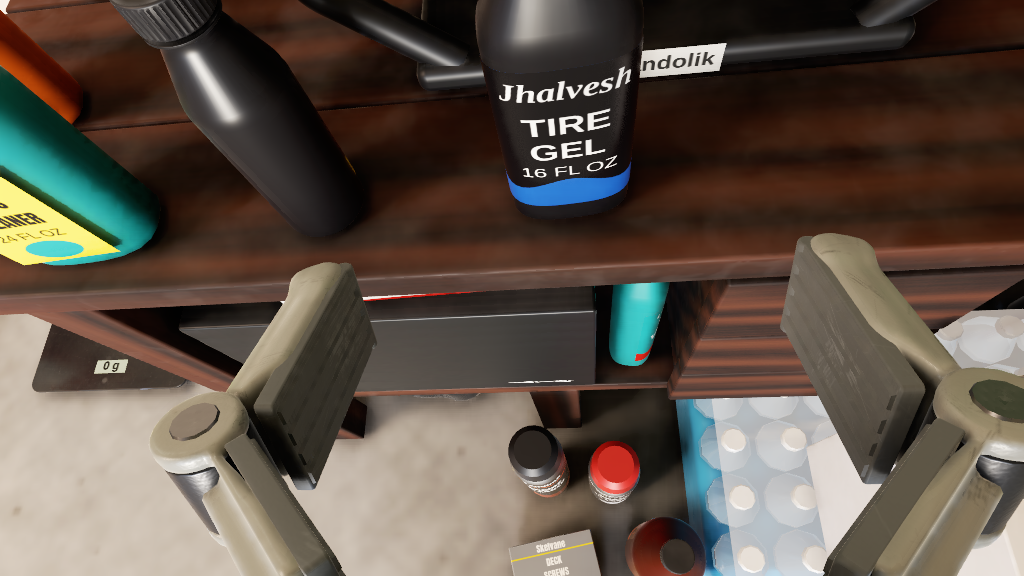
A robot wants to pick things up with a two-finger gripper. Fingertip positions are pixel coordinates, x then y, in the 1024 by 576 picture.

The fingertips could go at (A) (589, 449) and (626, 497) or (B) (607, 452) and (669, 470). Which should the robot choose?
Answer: A

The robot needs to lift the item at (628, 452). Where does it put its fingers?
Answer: [[584, 458], [644, 478]]

